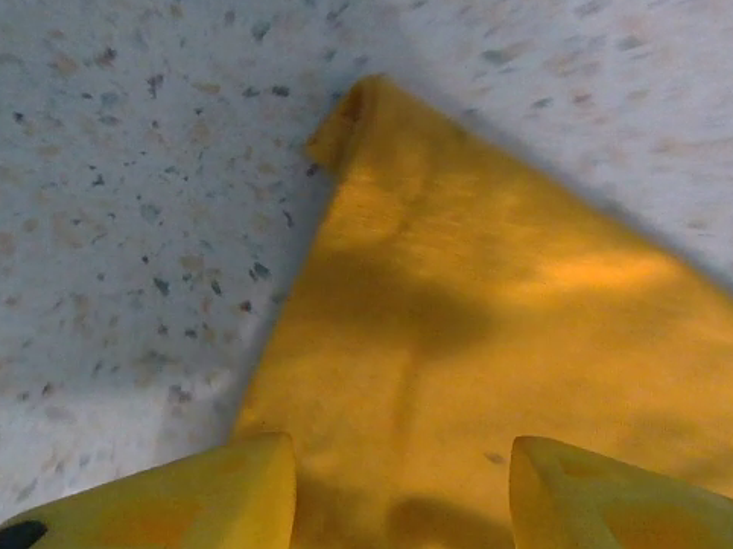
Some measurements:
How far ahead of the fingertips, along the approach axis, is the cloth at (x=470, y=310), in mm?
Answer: 25
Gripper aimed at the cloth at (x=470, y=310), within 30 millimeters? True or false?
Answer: true
